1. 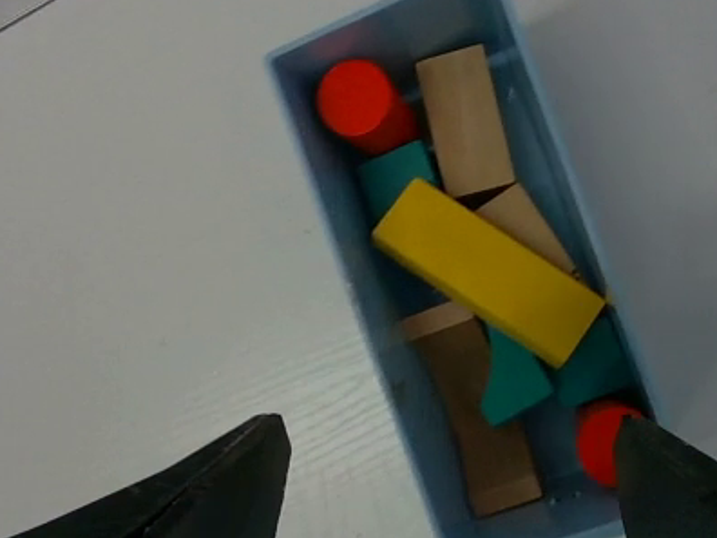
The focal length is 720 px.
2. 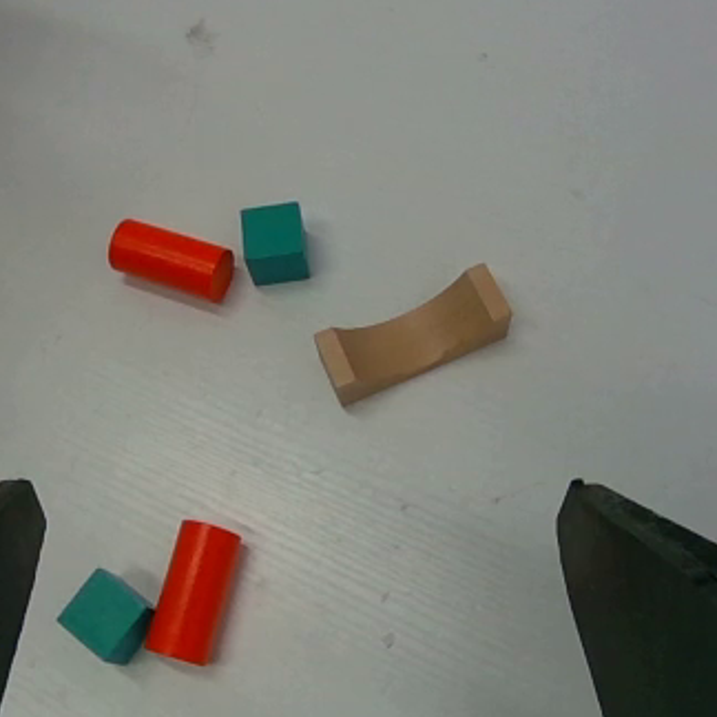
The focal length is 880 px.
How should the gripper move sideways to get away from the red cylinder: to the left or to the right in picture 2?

right

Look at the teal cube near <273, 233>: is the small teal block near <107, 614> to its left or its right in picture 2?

left

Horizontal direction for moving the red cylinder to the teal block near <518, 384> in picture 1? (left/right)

right

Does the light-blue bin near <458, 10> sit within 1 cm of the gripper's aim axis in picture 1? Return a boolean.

false

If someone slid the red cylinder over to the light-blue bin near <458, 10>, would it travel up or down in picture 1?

up

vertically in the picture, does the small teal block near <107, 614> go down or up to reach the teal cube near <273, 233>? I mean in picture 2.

up

